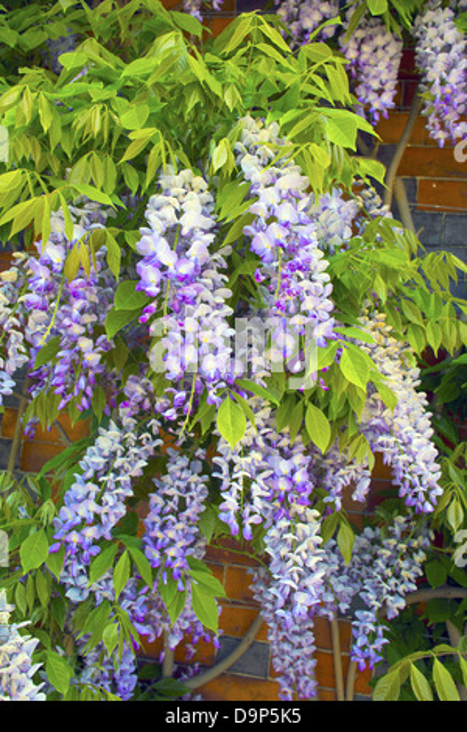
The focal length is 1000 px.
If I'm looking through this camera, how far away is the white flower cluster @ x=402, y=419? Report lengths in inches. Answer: 59.0 in
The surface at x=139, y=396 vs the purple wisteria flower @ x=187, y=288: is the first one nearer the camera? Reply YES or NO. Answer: NO
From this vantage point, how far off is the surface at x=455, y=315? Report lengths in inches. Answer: 62.5 in
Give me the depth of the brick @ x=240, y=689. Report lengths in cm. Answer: 197.4 cm
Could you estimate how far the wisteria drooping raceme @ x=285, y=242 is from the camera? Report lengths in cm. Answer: 123.5 cm
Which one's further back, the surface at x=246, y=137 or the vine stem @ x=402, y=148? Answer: the vine stem @ x=402, y=148
